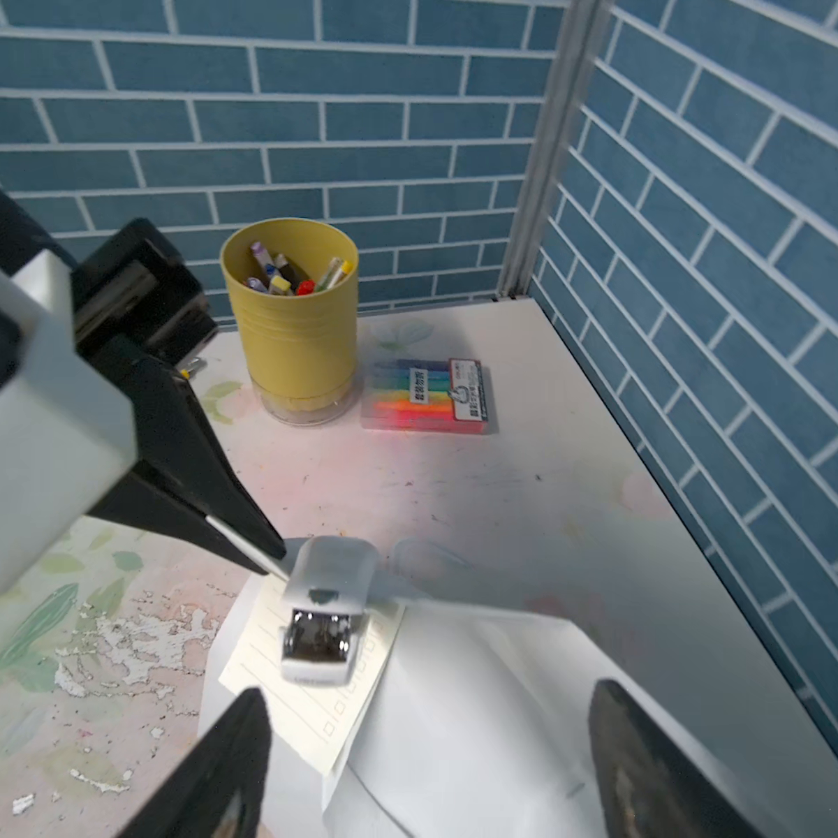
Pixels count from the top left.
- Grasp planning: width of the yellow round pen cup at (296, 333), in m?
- 0.105 m or so.
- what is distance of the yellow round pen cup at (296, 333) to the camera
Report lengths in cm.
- 41.1 cm, roughly.
